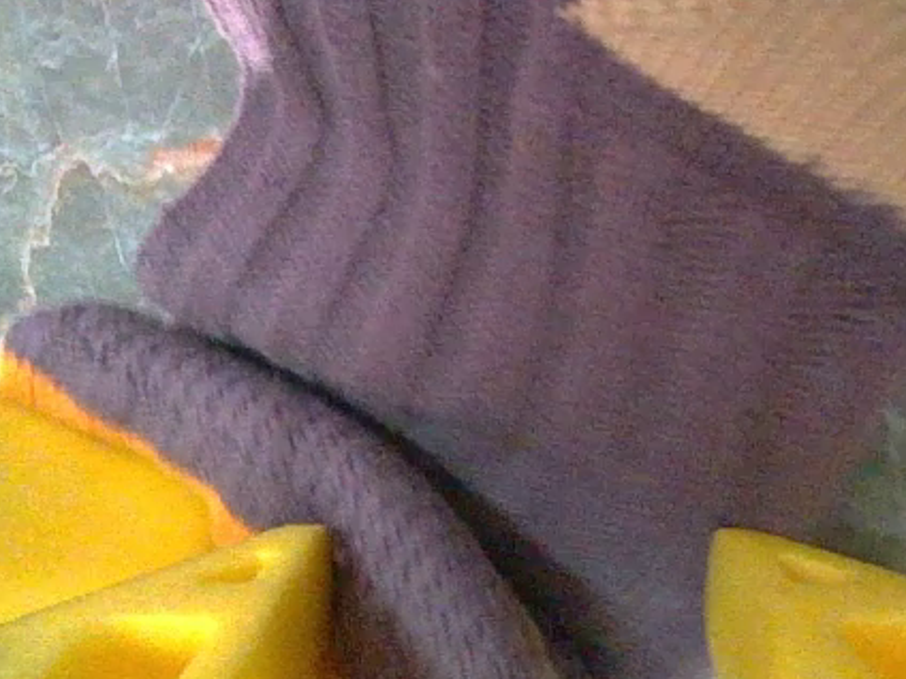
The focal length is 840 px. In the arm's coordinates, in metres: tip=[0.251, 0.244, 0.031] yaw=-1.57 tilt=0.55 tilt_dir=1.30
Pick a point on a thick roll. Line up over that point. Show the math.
Thick roll: at (364, 541)
Where the gripper would land: (524, 569)
Gap right in the picture: about -0.014 m
Gap up in the picture: about 0.004 m
Picture right, in the arm's axes = (cos(yaw), sin(yaw)) = (cos(-1.57), sin(-1.57)) = (0.001, -1.000)
Picture up, in the arm's axes = (-sin(yaw), cos(yaw)) = (1.000, 0.001)
Move = gap right * picture right + gap up * picture up = -0.014 * (0.001, -1.000) + 0.004 * (1.000, 0.001) = (0.004, 0.014) m
Target = tip + move = (0.251, 0.244) + (0.004, 0.014) = (0.255, 0.258) m
Distance to move = sqrt(0.004^2 + 0.014^2) = 0.015 m
Lined up before the move (within 0.02 m)? 0.015 < 0.02, so yes
